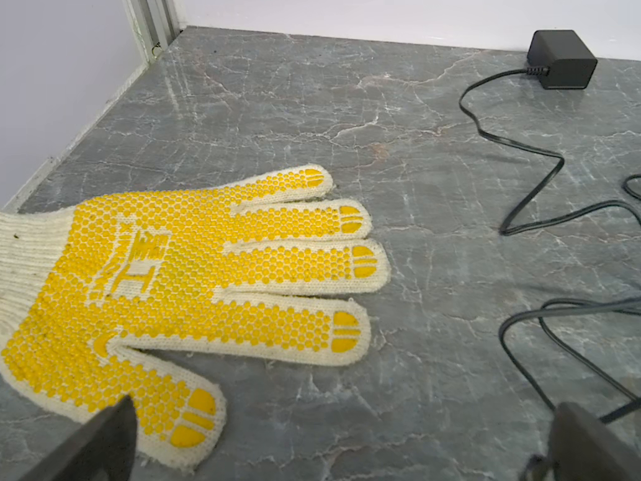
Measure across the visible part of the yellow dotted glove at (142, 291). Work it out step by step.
Physical size ≈ 13.9 cm
Opposite edges: (128, 193), (168, 466)
Size in the image = √((168 - 128)² + (466 - 193)²) = 276 px
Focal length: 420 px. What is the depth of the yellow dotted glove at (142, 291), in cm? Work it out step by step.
Depth = focal length × physical size / size in the image = 420 × 13.9 / 276 = 21.2 cm
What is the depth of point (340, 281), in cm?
21.8
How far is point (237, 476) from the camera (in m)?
0.165
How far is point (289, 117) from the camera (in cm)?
32.8
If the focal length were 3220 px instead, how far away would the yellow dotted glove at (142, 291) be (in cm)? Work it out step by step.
Depth = focal length × physical size / size in the image = 3220 × 13.9 / 276 = 162.2 cm
